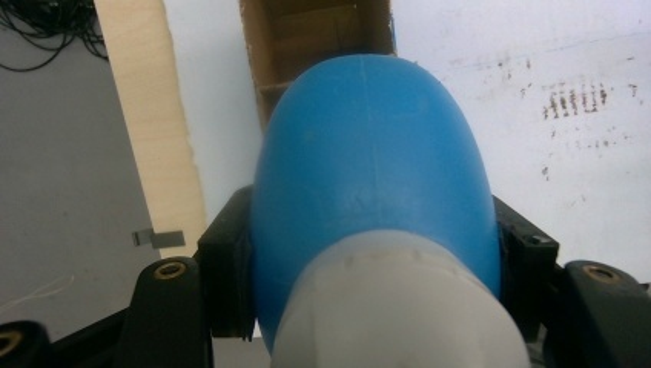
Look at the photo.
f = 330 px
> Estimate depth: the point at (338, 132). (Unit: metres) No need to be exact.
0.08 metres
> The point at (74, 75) or the point at (215, 88), farther from camera?
The point at (74, 75)
> Find the depth of the point at (367, 112). (Unit: metres) No need to be exact.
0.08 metres
> So how far away from us is the point at (596, 25) in this picture in metres? No need to be exact.
0.37 metres
> quick q: the point at (240, 250) farther from cam than the point at (553, 215)?
No
